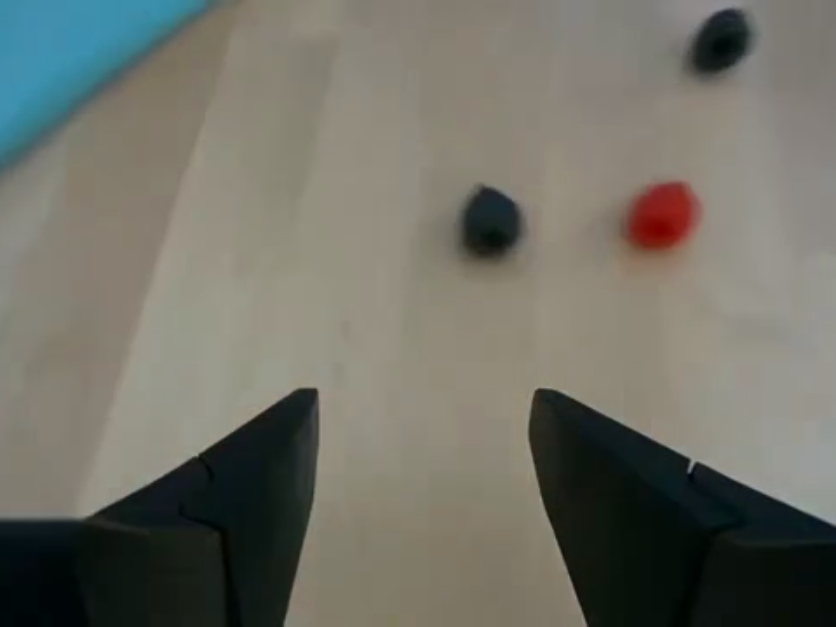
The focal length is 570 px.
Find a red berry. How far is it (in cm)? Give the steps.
Position in the image: (664, 215)
Endpoints: (663, 183), (663, 248)
Size in the image = 248 - 183 = 65 px
Physical size ≈ 2.4 cm
Depth = focal length * physical size / size in the image = 570 * 2.4 / 65 = 21.0 cm
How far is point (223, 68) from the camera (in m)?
0.24
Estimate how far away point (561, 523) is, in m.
0.09
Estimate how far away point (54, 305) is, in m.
0.21
